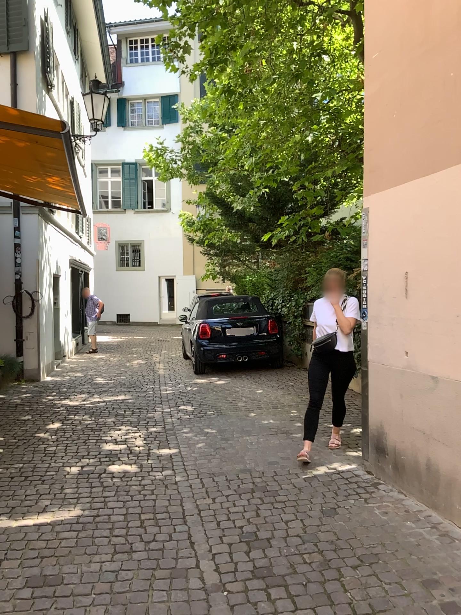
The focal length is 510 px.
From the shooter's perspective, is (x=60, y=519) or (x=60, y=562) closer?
(x=60, y=562)

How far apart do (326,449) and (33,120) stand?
142 inches

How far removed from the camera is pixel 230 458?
443cm

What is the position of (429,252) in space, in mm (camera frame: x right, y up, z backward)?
(1273, 343, -3291)

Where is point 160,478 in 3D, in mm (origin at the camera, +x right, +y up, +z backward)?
(-552, -1346, -4008)

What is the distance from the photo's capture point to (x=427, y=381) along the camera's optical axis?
3.33 m

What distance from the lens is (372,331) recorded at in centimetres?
396

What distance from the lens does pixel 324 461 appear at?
427 centimetres

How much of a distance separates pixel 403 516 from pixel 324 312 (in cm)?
182

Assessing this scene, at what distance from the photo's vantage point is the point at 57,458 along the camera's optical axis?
4.46m

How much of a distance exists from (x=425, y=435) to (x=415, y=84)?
2.31 meters

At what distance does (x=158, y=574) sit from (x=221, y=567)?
0.33 m

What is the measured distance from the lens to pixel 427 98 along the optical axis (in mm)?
3275

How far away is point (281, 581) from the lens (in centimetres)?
258

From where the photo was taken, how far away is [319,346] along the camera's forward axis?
14.6ft

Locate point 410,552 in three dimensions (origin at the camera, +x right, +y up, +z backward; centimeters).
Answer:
(97, -134, -279)

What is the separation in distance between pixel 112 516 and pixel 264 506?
3.27 feet

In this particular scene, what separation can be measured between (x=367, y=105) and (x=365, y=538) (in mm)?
3109

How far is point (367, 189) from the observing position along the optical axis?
159 inches
